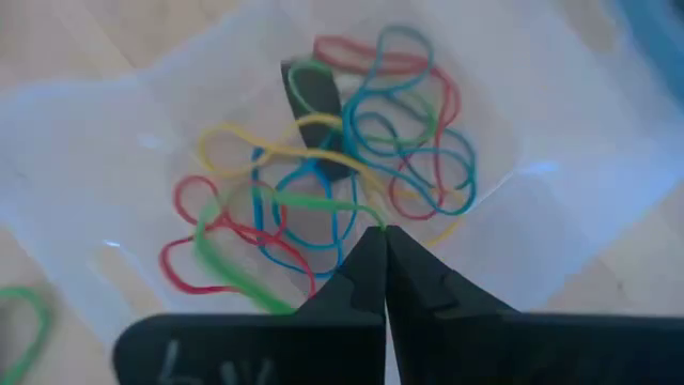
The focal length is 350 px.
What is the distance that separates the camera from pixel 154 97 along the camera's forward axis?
174mm

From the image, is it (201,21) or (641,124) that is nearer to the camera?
(201,21)

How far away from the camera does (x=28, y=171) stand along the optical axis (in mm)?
165

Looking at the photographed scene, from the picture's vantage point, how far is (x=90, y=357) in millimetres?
163

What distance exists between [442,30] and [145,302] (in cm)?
21.0

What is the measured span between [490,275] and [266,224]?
122 millimetres

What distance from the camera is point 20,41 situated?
168 millimetres

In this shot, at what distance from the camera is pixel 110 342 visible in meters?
0.165

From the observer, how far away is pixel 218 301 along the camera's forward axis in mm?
171

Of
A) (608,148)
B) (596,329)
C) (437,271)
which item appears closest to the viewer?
(596,329)

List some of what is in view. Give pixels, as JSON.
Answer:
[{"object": "green rubber band", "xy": [218, 266]}]

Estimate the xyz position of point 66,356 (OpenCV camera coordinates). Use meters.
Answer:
(-0.128, 0.078, 0.162)

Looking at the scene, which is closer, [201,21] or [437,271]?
[437,271]

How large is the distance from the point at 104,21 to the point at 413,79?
0.161 m

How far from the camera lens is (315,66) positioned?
15.9cm

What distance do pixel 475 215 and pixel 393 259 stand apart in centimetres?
12.2

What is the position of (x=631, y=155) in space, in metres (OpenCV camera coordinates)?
(0.169, -0.020, 0.199)

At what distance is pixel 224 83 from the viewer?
0.178m
